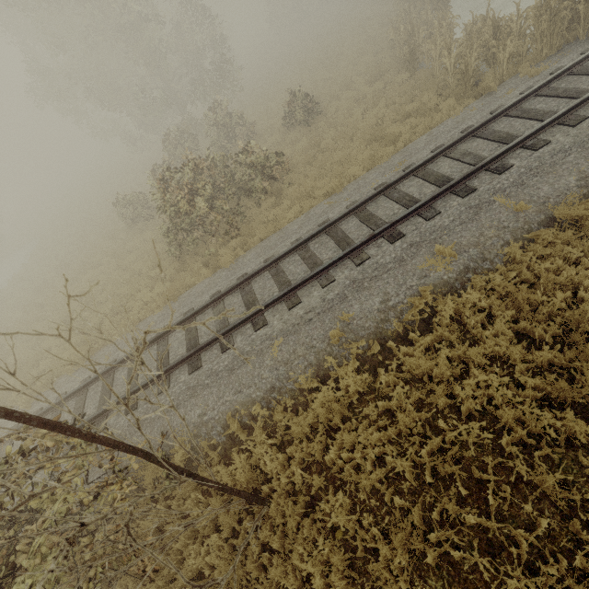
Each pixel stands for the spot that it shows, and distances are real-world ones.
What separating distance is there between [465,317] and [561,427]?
2.18 m

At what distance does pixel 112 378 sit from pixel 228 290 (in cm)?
448

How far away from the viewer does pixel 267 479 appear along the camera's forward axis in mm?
5918

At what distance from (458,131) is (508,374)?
7.73 metres

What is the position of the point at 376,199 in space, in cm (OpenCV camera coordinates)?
(248, -287, 887)

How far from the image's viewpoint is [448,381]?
18.3ft

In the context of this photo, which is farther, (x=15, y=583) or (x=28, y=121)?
(x=28, y=121)

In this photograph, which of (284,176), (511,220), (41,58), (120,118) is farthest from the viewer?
(120,118)

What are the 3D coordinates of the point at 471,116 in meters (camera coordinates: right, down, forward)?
(5.80, -5.83, 9.64)

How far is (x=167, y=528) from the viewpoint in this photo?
18.8ft

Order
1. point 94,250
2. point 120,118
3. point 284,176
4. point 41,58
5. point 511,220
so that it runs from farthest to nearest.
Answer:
point 120,118 → point 41,58 → point 94,250 → point 284,176 → point 511,220

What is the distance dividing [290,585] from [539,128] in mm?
11016

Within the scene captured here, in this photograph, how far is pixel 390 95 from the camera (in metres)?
14.0

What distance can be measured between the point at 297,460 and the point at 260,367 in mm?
2173

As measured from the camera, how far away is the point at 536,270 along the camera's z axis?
5941 millimetres

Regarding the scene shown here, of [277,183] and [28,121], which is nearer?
[277,183]

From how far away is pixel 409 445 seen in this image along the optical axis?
520cm

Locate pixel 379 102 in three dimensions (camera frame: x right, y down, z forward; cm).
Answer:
(401, -904, 1387)

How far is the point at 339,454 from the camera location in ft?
18.0

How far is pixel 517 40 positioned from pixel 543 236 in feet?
30.7
